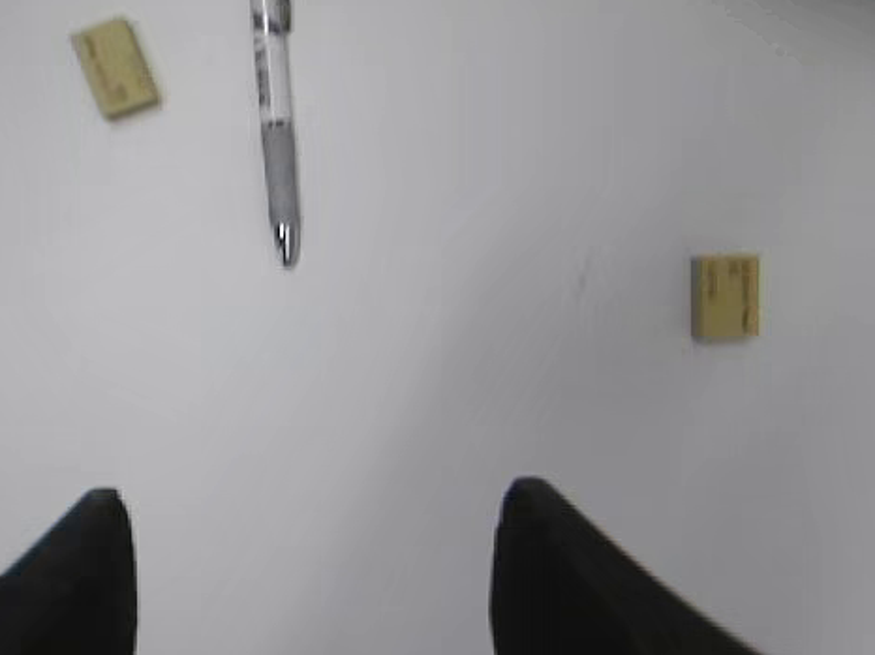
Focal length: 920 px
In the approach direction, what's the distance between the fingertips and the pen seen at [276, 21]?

0.249m

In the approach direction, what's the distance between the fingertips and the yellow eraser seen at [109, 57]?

0.245m

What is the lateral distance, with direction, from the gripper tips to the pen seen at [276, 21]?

0.009m to the left

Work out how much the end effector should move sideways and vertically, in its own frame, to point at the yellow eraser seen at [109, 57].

0.068m to the left and 0.036m up

